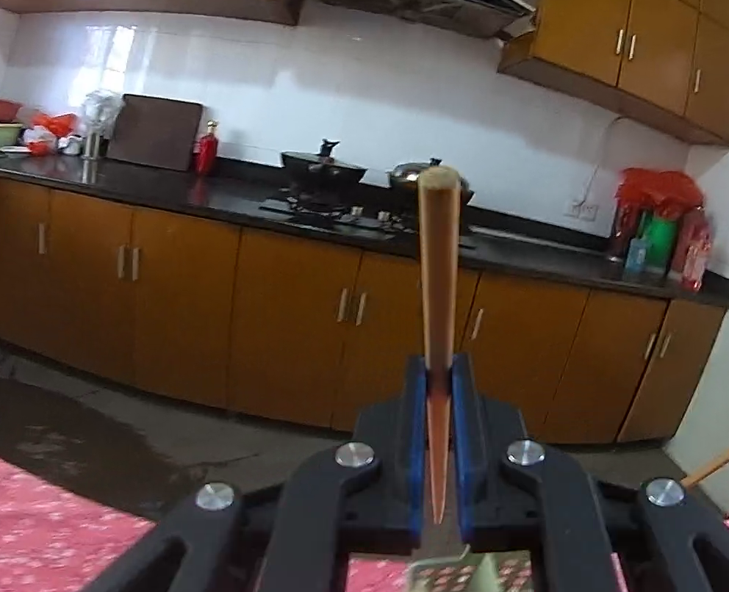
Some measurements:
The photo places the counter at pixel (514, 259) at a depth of 1.46 m.
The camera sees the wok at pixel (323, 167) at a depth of 1.42 m.
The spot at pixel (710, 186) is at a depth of 1.64 m.
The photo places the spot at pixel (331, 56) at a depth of 1.69 m.
